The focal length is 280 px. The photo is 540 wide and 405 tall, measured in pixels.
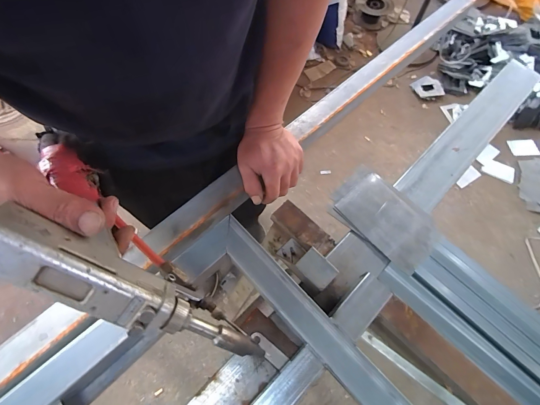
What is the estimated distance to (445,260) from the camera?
3.848 ft

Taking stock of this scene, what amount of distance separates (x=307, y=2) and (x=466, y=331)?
1.244 metres

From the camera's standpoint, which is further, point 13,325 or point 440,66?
point 440,66

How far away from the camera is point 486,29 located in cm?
188.2

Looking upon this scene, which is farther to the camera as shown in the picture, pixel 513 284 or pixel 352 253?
pixel 513 284

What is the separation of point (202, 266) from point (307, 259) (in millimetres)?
145

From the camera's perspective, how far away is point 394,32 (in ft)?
6.012

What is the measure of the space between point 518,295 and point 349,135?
3.355 ft

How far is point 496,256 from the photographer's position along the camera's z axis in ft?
4.287

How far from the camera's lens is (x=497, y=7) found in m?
2.034

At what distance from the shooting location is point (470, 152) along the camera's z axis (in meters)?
0.535

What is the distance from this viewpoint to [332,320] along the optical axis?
34.9cm

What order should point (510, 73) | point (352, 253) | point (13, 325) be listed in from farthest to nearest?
point (13, 325) > point (510, 73) > point (352, 253)

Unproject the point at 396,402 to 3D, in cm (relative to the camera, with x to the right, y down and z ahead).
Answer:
(13.9, 22.0, 31.1)

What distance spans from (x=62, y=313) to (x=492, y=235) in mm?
1656

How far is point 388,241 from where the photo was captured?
17.86 inches

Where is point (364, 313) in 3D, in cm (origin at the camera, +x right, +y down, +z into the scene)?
(11.7, 13.7, 35.2)

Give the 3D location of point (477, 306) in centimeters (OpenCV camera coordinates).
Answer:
(80.3, 40.2, 109.9)

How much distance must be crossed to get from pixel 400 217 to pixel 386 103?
4.684ft

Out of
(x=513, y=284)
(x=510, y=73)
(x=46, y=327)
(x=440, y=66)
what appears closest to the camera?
(x=46, y=327)

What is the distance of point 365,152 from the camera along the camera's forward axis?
60.38 inches

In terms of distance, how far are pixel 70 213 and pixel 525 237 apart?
175.0 cm
